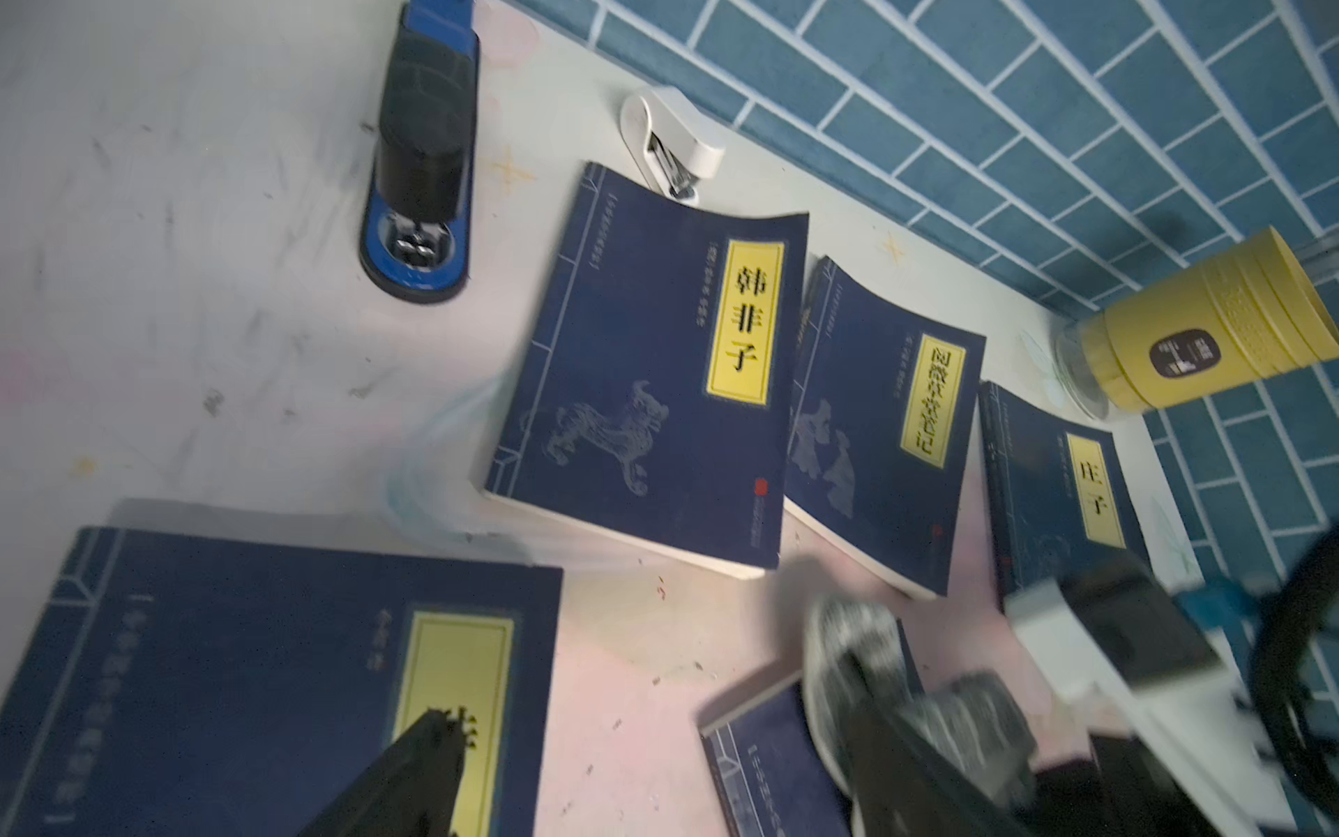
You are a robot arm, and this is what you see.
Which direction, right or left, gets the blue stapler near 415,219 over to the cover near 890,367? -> Right.
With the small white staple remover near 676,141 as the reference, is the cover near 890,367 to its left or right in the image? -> Right.
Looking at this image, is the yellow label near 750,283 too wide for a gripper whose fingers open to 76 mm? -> No.
